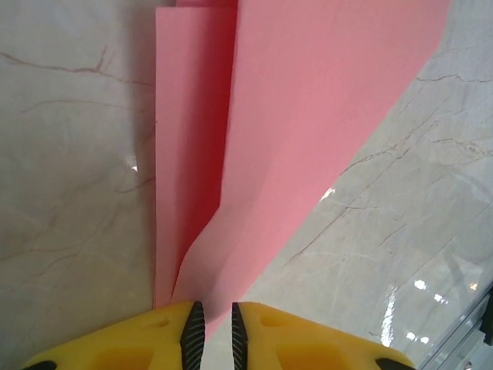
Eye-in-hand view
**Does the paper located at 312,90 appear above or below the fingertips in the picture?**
In the picture, the paper located at 312,90 is above the fingertips.

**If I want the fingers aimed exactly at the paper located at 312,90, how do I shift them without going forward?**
Move 2.4 cm to the right and 5.1 cm up.

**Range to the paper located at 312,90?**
I'd say 9.0 cm.

